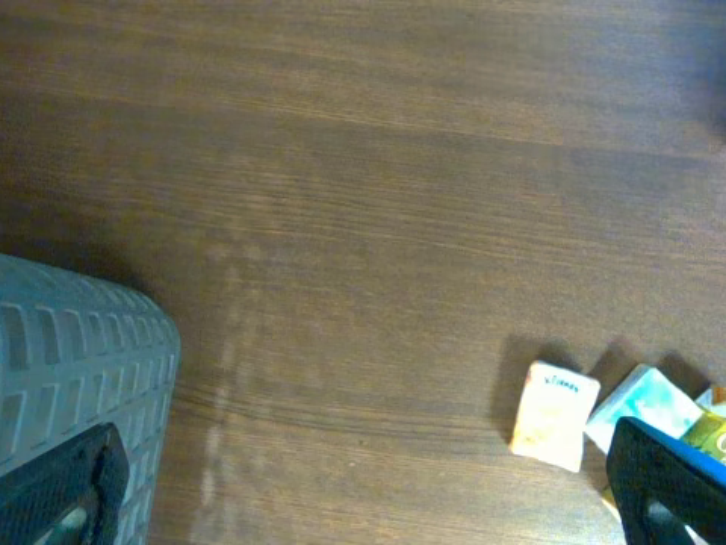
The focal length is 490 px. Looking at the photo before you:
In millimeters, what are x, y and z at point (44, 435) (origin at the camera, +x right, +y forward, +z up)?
(-147, 226, -75)

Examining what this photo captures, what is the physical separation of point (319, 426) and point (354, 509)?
0.076m

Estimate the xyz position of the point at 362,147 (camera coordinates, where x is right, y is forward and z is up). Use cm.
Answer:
(-0.1, 43.9, 11.1)

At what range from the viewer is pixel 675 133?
426 mm

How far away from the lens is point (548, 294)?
1.382ft

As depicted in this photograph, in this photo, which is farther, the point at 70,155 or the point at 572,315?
the point at 70,155

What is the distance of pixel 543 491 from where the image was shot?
0.409 metres

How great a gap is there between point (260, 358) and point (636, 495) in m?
0.372

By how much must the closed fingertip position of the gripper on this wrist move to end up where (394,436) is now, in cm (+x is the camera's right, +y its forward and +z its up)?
(2.6, 32.3, -10.6)

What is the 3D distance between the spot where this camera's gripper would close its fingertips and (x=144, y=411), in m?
0.317

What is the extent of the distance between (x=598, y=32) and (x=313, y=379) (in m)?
0.401

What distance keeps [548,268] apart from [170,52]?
0.396m

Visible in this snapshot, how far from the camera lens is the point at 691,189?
0.422m

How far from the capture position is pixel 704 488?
0.229 feet

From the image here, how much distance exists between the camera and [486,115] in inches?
17.17

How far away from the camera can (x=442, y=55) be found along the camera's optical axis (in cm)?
44.3

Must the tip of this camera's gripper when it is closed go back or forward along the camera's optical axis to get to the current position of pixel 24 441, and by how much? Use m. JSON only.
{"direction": "forward", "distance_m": 0.117}

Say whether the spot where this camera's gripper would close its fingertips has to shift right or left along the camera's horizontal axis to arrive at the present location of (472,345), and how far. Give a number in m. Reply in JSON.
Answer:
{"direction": "right", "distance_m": 0.094}

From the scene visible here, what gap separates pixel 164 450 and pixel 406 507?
215 mm

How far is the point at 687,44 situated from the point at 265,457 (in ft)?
1.715

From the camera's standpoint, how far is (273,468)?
0.422 m

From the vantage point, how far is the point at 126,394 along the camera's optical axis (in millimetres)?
321

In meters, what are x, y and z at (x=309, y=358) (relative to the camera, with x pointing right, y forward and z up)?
(-0.046, 0.427, -0.074)
